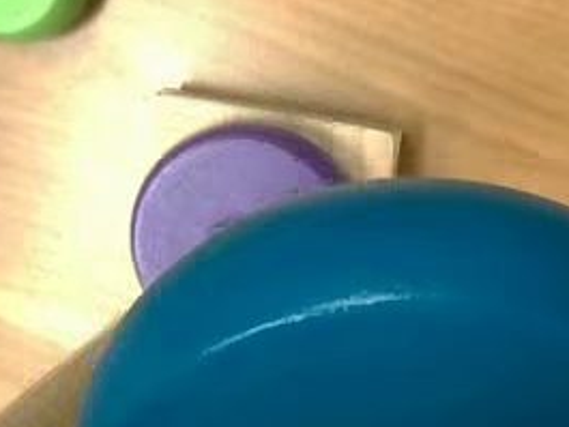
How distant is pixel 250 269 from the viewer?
0.231ft

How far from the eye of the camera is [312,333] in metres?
0.07

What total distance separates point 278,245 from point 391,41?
224 millimetres

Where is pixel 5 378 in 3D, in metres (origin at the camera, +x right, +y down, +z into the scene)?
(-0.107, 0.065, 0.349)

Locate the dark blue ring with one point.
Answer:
(417, 408)

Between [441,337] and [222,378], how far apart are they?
0.02 meters

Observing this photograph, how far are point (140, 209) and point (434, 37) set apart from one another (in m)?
0.11

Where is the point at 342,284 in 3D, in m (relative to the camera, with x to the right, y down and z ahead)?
(0.005, 0.006, 0.065)

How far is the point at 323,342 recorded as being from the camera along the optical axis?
0.214 feet

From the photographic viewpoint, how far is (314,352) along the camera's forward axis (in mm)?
66

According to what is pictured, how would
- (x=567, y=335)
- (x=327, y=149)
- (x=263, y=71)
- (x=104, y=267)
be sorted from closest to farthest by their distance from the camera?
(x=567, y=335) → (x=327, y=149) → (x=263, y=71) → (x=104, y=267)

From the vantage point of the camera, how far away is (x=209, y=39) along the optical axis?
29.8 centimetres

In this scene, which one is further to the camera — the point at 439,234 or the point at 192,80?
the point at 192,80

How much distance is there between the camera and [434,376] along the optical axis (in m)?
0.07

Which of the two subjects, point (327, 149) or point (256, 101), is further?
point (256, 101)

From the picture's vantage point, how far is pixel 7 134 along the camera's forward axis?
32.4 centimetres

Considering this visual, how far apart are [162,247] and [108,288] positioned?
62 mm

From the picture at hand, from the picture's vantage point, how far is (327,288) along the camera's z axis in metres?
0.07
